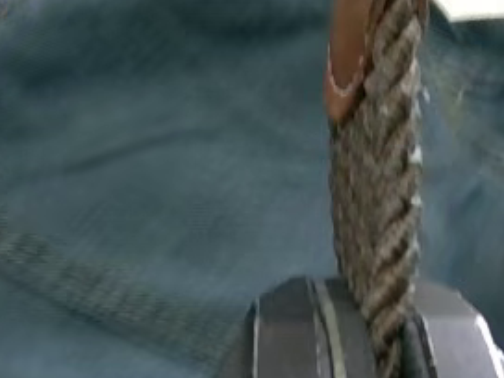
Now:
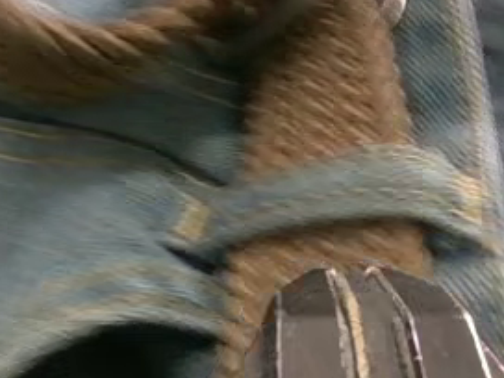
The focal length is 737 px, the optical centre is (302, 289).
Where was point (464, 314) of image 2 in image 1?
on the gripper
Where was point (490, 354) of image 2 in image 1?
on the gripper
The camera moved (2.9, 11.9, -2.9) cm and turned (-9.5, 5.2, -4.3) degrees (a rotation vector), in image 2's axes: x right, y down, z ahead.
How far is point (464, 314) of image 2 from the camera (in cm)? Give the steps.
In image 1: it moves with the camera, so can't triangulate
Estimated depth ≈ 7.2 cm
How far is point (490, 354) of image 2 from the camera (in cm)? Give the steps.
In image 1: it moves with the camera, so can't triangulate
Estimated depth ≈ 6.8 cm
